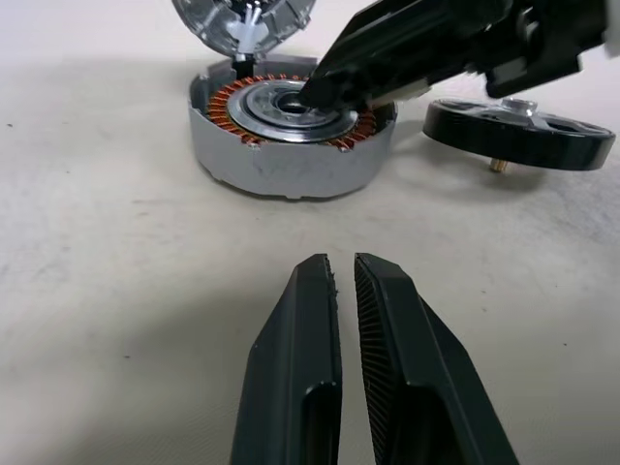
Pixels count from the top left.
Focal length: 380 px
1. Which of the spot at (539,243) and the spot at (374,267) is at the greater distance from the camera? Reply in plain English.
Probably the spot at (539,243).
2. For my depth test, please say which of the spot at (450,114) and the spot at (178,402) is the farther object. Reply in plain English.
The spot at (450,114) is deeper.
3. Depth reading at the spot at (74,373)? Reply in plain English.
0.099 meters from the camera.
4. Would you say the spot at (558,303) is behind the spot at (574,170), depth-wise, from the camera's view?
no
